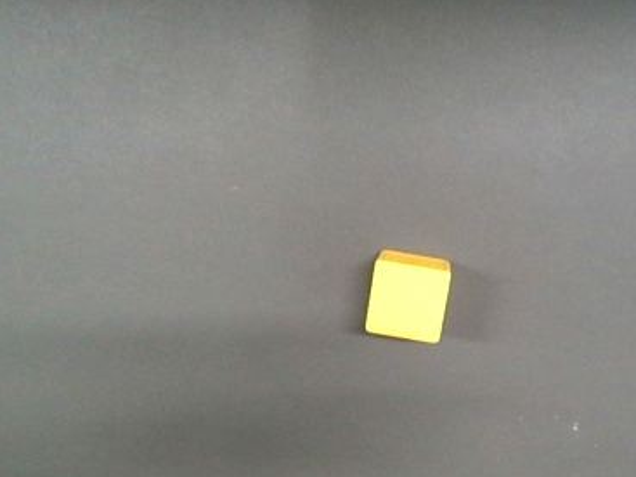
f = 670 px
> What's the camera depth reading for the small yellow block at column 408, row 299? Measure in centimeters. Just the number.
43.9
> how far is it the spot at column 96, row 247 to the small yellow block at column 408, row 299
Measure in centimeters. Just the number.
24.2
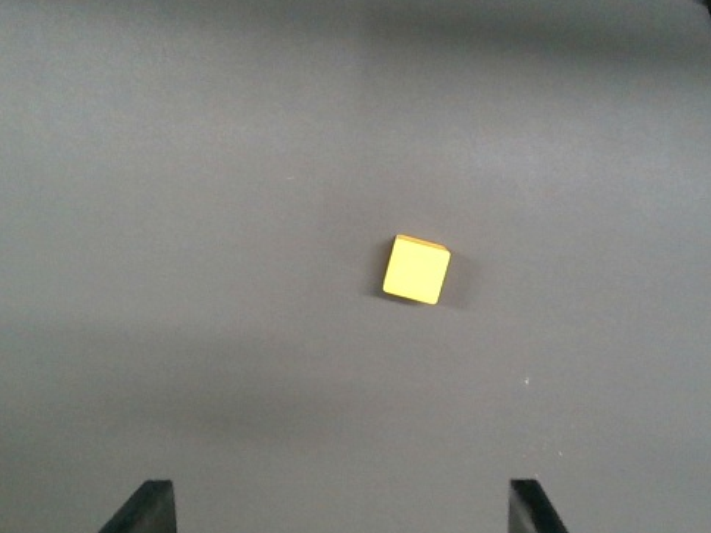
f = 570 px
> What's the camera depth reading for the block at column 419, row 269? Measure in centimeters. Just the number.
50.9
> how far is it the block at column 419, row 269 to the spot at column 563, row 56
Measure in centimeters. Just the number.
23.9
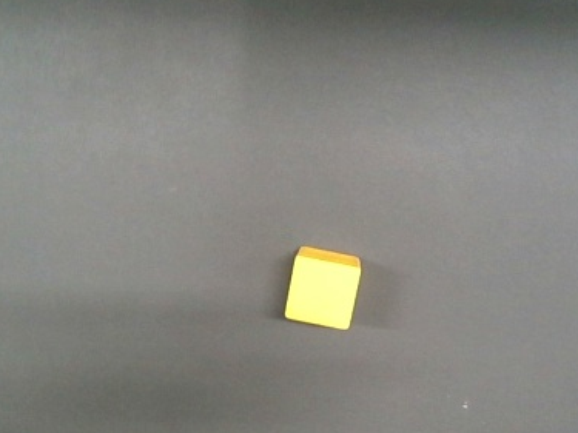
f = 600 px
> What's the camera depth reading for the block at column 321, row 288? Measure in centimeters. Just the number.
45.0
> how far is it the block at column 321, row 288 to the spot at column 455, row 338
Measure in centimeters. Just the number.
13.4
